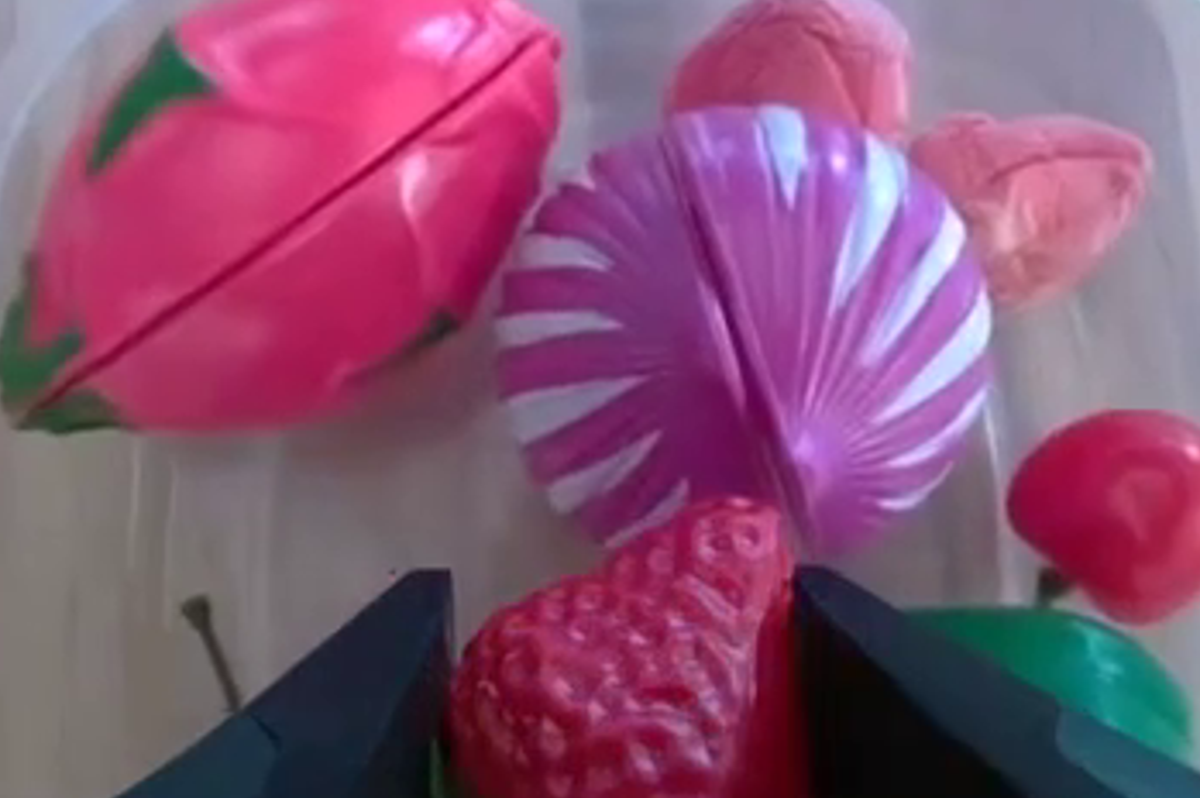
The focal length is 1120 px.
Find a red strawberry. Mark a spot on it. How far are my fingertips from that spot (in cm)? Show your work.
Where the fingertips would meet: at (624, 620), depth ≈ 10.9 cm
Red strawberry: at (624, 682), depth ≈ 8.9 cm
Forward = object depth - fingertip depth = 8.9 - 10.9 = -2.0 cm
Right of the fingertips ≈ -0.2 cm
Down from the fingertips ≈ 0.2 cm
Total distance = √(forward² + right² + down²) = √((-2.0)² + (-0.2)² + 0.2²) = 2.0 cm
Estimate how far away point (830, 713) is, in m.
0.09
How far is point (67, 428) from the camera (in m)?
0.13
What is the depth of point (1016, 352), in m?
0.16
